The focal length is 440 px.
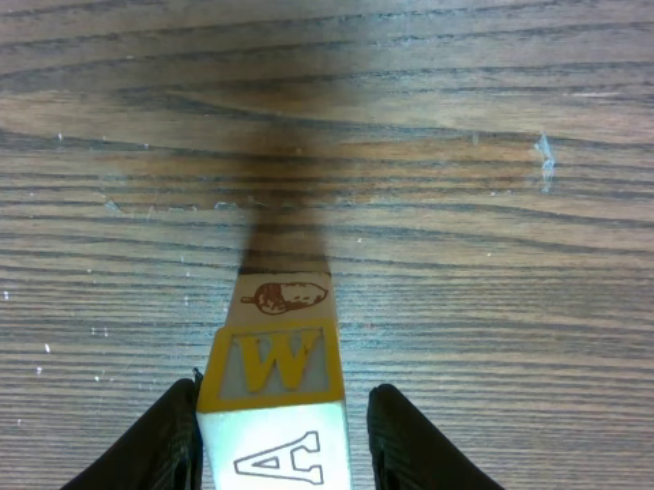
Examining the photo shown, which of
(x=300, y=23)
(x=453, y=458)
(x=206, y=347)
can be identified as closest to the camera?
(x=453, y=458)

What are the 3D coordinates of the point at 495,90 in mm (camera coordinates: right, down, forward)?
(45, -42, 122)

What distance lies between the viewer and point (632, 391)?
168 millimetres

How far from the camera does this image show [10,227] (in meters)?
0.13

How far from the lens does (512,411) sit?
16.9 cm

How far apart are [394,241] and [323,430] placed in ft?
0.23

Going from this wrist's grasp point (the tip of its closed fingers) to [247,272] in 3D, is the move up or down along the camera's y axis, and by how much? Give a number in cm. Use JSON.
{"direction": "up", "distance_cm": 2.6}

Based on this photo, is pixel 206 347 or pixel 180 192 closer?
pixel 180 192

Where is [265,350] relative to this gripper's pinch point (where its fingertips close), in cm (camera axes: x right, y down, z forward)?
(-0.7, -1.1, 0.5)

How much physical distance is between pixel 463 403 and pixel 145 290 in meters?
0.12

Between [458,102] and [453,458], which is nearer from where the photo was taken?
[453,458]

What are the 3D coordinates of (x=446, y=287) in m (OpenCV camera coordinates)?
(0.038, 0.014, 0.146)

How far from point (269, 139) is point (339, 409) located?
0.07 m

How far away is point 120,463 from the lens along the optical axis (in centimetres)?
6.0

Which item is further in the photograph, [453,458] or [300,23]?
[300,23]

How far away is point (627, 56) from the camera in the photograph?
0.12 m

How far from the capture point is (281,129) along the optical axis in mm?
123

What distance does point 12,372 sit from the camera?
0.15 meters

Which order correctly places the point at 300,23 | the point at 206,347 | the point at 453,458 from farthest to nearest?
1. the point at 206,347
2. the point at 300,23
3. the point at 453,458

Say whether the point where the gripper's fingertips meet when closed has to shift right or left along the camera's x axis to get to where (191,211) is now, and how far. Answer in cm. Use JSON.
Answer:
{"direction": "left", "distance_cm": 3.4}

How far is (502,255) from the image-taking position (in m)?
0.14

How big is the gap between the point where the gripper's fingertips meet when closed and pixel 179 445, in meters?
0.03

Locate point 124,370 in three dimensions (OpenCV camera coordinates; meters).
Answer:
(-0.072, 0.045, 0.152)

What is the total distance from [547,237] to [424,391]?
2.69 inches

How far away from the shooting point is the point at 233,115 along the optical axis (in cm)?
12.0

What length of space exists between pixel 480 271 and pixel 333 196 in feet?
0.18

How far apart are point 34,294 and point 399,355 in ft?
0.41
